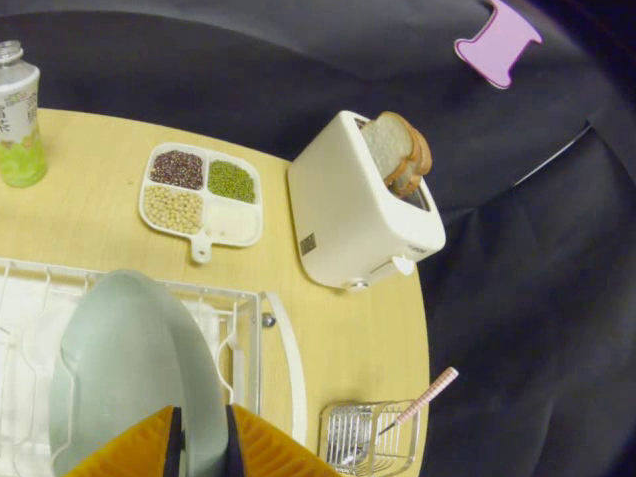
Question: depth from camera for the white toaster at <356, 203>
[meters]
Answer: 0.378m

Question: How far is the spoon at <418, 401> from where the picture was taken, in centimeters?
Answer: 29.7cm

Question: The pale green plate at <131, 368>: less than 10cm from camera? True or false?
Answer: false

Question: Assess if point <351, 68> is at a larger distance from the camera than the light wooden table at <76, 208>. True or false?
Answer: true

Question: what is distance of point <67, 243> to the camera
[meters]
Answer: 0.282m

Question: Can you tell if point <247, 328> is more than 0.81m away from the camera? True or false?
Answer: false

